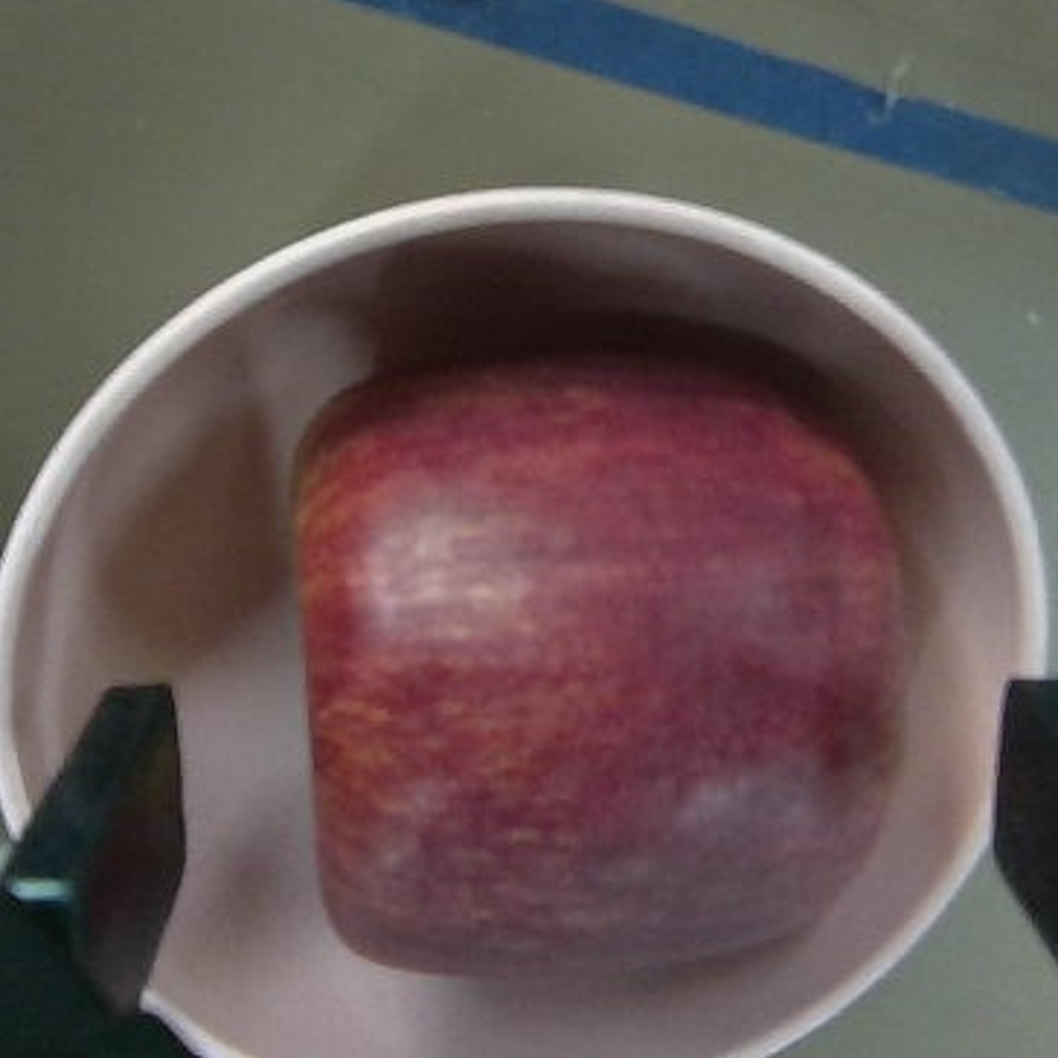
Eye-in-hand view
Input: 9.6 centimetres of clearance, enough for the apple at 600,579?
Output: Yes.
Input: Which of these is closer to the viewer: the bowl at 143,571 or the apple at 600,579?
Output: apple
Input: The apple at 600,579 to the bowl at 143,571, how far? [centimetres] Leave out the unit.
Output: 6.6
